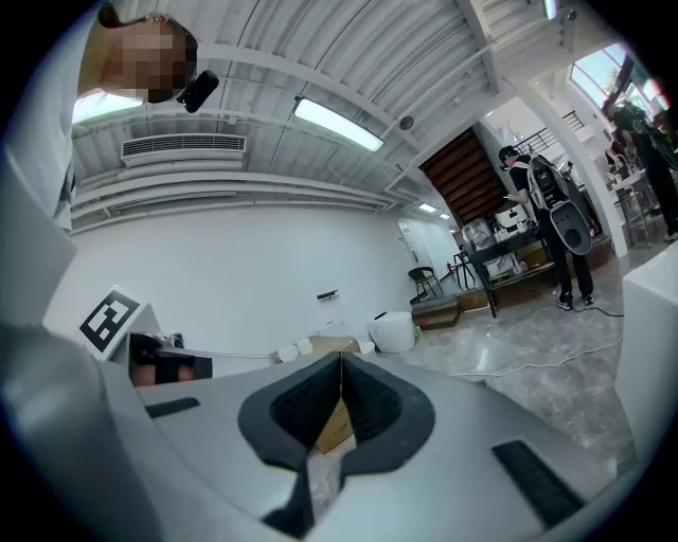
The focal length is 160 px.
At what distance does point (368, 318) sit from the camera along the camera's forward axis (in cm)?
234.0

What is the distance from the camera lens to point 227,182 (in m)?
1.445

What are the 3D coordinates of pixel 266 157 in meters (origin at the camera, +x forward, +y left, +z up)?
(1.650, 0.941, 1.444)

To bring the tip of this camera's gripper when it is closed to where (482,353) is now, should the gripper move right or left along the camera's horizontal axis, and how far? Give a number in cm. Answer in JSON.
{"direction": "right", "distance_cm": 126.8}

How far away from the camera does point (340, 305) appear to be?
7.040 feet

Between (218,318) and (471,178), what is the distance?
4.674m

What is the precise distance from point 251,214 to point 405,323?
2409mm

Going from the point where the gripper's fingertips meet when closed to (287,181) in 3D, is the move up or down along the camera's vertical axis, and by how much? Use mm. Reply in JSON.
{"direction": "up", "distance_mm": 1175}

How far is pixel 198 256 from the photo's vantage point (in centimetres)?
135.5

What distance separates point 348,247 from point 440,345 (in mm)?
1927

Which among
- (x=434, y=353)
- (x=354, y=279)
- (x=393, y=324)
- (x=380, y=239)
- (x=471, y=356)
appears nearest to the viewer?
(x=471, y=356)

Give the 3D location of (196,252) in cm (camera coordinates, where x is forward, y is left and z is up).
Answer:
(135.3, 153.6, 21.0)

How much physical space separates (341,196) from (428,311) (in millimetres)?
2411

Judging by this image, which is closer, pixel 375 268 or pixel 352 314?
pixel 352 314

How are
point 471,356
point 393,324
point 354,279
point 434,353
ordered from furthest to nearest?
point 354,279
point 393,324
point 434,353
point 471,356

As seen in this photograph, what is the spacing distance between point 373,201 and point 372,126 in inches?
57.51

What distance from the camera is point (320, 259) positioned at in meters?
2.220

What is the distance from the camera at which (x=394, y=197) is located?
330.6 centimetres

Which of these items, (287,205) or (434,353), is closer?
(434,353)

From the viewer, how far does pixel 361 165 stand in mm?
2402

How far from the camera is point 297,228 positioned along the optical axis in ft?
7.175

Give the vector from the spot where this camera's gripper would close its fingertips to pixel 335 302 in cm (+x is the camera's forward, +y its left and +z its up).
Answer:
(201.1, 7.7, -34.9)

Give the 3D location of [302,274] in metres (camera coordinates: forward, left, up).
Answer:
(1.988, 0.493, -0.032)

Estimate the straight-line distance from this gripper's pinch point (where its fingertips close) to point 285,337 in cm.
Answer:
173.9

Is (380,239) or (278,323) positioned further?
(380,239)

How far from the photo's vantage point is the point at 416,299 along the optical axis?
3205mm

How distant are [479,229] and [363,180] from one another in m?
2.447
